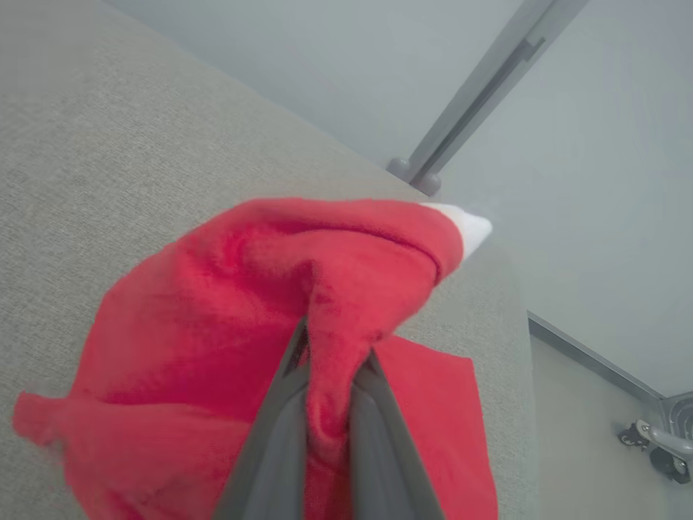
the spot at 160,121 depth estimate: 29 cm.
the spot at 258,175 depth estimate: 31 cm.
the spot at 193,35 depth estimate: 66 cm.
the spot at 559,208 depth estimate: 72 cm.
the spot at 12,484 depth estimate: 14 cm.
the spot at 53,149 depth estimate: 23 cm.
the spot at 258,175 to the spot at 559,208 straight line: 64 cm.
